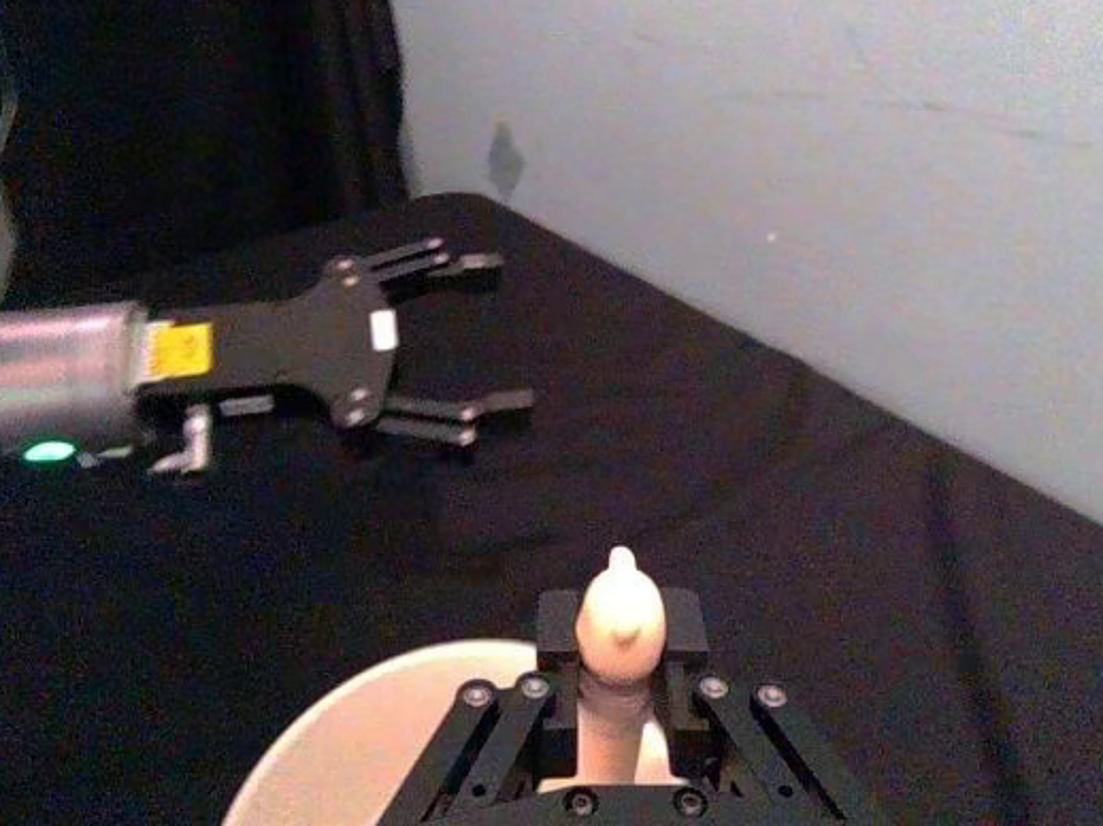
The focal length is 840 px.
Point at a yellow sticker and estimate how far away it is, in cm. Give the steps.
Location: (184, 350)
Opposite edges: (150, 354), (212, 349)
Apparent size = √((212 - 150)² + (354 - 349)²) = 62 px
Real size ≈ 2.2 cm
Distance from the camera = focal length × real size / apparent size = 840 × 2.2 / 62 = 29.8 cm
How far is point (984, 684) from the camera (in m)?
0.34
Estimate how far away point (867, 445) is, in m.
0.47
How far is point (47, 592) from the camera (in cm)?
40.4
